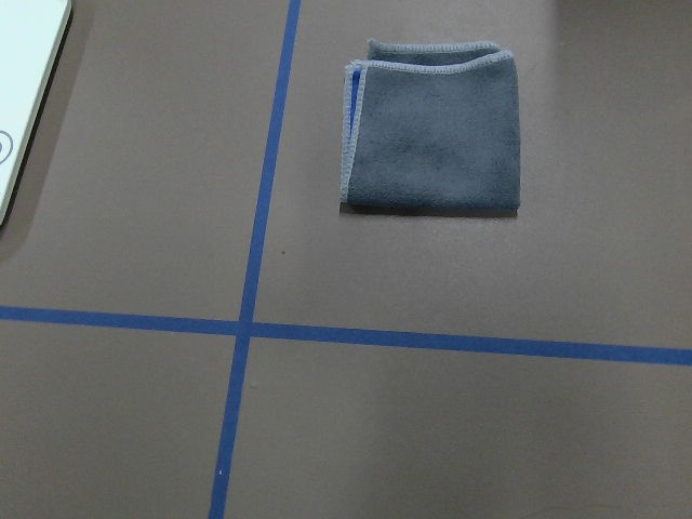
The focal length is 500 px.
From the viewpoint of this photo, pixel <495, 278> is 34 centimetres away.
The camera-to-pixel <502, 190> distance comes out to 34 centimetres.
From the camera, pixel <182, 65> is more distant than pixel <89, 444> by 8 centimetres.
